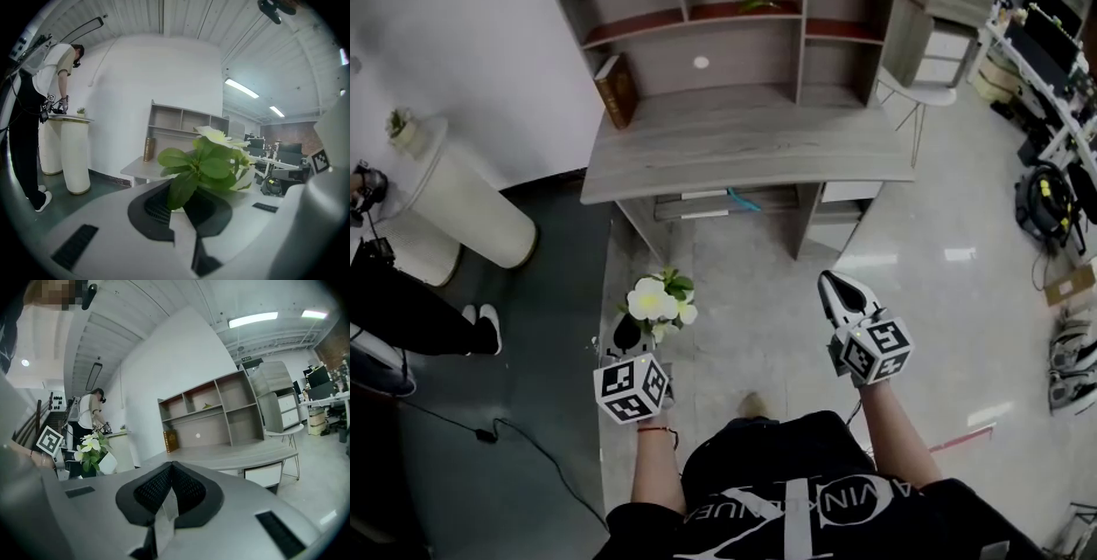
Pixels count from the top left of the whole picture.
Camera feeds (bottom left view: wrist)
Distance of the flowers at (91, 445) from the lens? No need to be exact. 17cm
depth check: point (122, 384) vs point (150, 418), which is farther point (122, 384)
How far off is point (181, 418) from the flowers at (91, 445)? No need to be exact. 84cm
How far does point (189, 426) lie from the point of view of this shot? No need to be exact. 92cm
